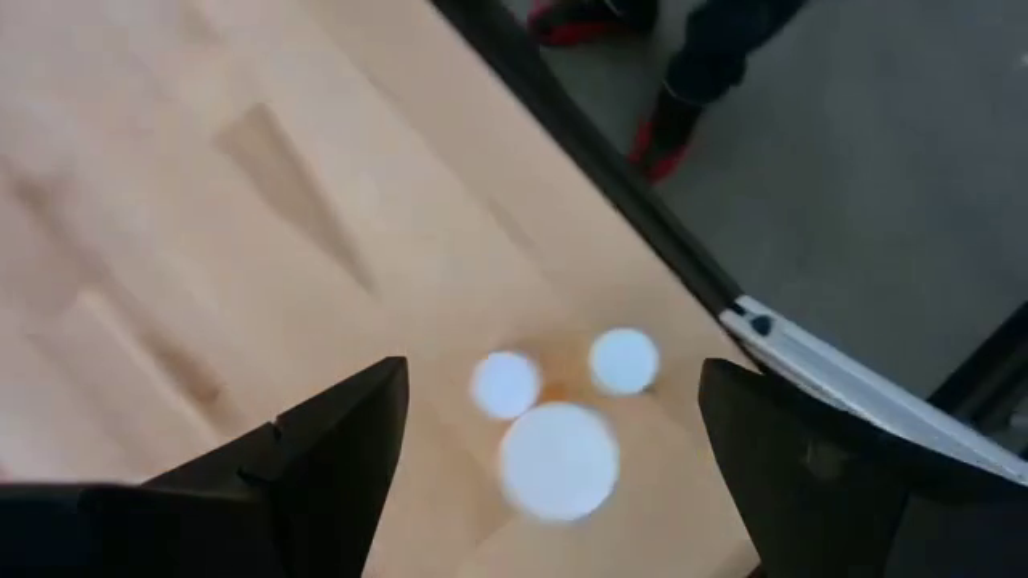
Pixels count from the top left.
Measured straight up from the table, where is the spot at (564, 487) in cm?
6.8 cm.
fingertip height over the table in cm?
16.3 cm.
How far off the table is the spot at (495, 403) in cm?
5.5 cm.
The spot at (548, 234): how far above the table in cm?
0.0 cm.
